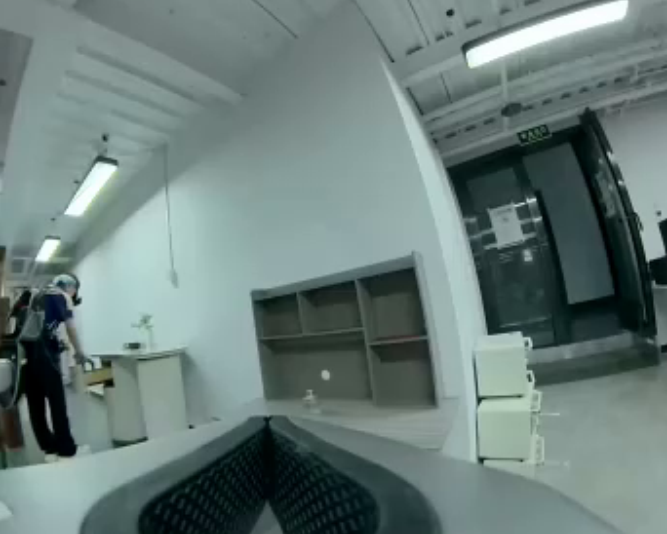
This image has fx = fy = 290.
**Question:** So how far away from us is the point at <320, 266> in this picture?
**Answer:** 1.46 m

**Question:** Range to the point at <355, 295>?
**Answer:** 1.36 m

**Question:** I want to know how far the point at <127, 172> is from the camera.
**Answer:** 2.53 m

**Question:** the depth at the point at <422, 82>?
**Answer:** 2.33 m

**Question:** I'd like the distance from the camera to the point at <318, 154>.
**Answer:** 1.50 m

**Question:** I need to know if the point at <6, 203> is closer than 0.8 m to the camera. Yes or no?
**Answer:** no

